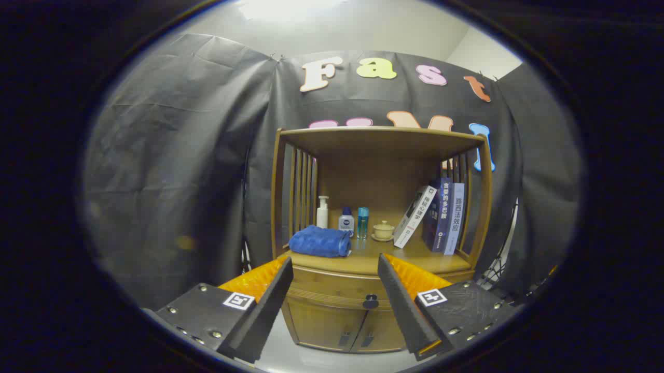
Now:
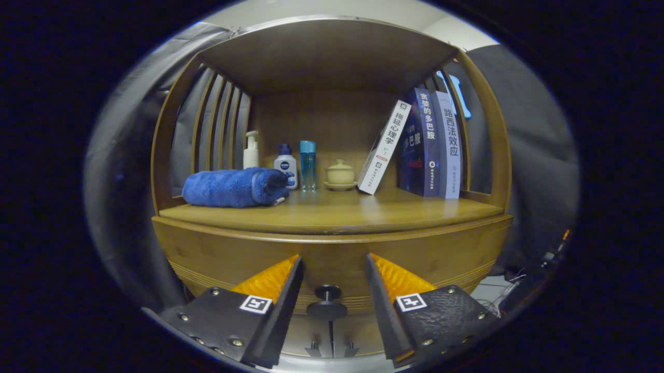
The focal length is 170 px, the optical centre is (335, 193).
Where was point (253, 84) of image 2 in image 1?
[319, 150]
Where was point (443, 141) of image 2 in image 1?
[450, 221]
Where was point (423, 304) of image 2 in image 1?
on the gripper
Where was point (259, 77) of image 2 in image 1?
[327, 151]
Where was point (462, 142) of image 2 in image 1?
[463, 220]
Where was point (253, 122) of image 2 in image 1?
[320, 180]
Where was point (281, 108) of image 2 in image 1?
[342, 171]
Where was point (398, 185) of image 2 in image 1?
[422, 236]
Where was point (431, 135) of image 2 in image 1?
[444, 216]
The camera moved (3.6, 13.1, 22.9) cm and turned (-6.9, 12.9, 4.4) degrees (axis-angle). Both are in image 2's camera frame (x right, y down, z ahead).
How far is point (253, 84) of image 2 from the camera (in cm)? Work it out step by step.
Match in image 1: (319, 150)
Lens distortion: too large to triangulate
Depth ≈ 36.1 cm
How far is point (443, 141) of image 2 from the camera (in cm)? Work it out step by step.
Match in image 1: (450, 221)
Lens distortion: too large to triangulate
Depth ≈ 26.4 cm
